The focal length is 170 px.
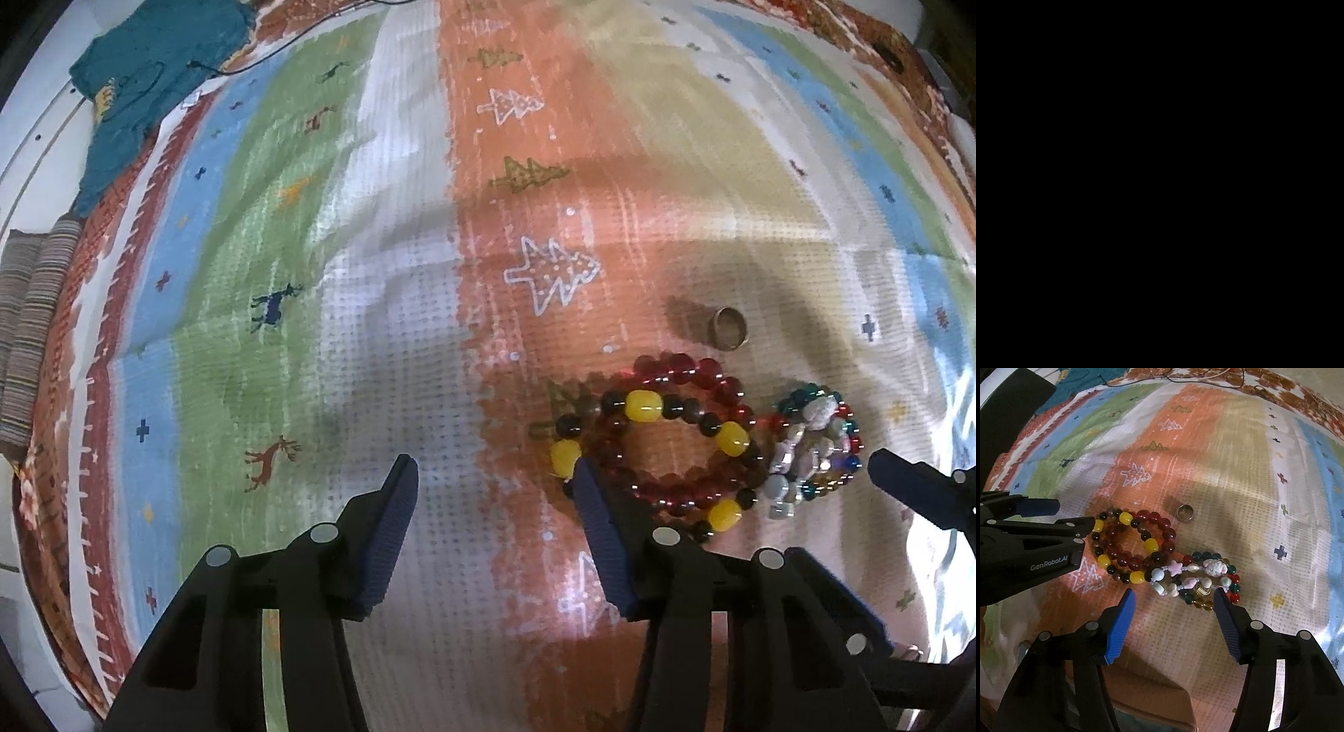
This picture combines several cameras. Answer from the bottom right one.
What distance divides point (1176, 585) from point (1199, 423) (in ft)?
0.884

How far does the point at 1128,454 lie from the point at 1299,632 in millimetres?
264

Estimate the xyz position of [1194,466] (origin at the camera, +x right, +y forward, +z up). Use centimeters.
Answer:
(3.9, 19.6, 10.5)

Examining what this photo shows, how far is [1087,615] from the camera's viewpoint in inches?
5.96

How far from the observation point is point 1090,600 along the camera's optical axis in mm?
156

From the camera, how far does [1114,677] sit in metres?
0.112

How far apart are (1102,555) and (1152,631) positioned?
0.087 m

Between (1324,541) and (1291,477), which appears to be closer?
(1324,541)

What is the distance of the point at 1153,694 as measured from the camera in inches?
4.01

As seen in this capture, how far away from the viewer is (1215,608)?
0.359ft

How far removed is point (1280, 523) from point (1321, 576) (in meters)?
0.084

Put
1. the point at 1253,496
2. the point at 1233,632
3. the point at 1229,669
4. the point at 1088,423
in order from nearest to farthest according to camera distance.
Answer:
the point at 1233,632 < the point at 1229,669 < the point at 1253,496 < the point at 1088,423

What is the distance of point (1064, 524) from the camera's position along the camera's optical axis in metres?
0.110

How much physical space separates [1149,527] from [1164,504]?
3.2cm

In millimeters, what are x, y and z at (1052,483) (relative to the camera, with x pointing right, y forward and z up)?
(-173, 214, 102)

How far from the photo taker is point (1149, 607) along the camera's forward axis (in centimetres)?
15.0

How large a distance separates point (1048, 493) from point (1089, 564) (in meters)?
0.143

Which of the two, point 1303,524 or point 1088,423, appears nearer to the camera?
point 1303,524

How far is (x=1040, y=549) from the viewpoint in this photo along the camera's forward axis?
0.226ft

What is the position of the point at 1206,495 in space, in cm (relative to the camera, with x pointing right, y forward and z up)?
(4.9, 18.1, 6.1)

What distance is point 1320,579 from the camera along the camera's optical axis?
0.433 ft

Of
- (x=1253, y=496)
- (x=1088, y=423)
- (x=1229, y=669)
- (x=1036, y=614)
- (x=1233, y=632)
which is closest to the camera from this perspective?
(x=1233, y=632)

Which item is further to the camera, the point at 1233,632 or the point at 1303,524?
the point at 1303,524
